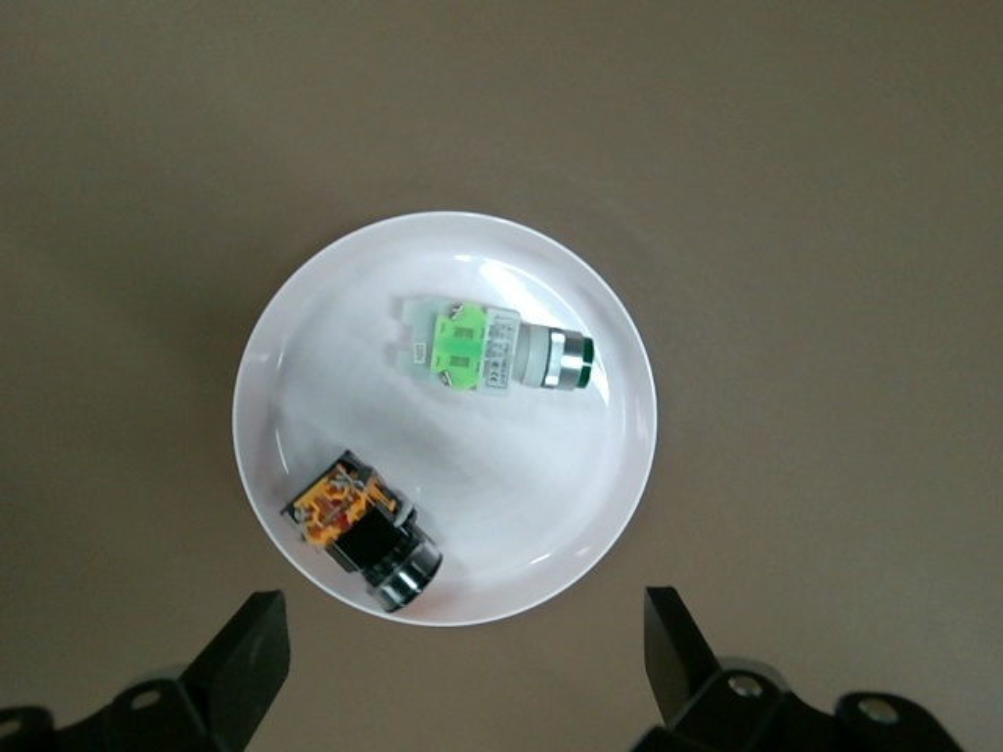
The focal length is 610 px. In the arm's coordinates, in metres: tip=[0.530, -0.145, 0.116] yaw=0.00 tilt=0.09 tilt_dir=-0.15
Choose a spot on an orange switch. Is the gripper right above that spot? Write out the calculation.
Orange switch: pixel (362, 528)
Going straight down, the gripper lands at: (456, 473)
Gap right in the image ≈ -0.040 m
Gap up in the image ≈ -0.015 m
Image right, in the arm's axes = (cos(yaw), sin(yaw)) = (cos(0.00), sin(0.00)) = (1.000, 0.000)
Image up, in the arm's axes = (-sin(yaw), cos(yaw)) = (0.000, 1.000)
Move = gap right × image right + gap up × image up = -0.040 × (1.000, 0.000) + (-0.015) × (0.000, 1.000) = (-0.040, -0.015) m
New position = tip + move = (0.530, -0.145) + (-0.040, -0.015) = (0.490, -0.160) m
Length of the move = √((-0.040)² + (-0.015)²) = 0.043 m
Lined up (within 0.02 m)? 0.043 ≥ 0.02, so no
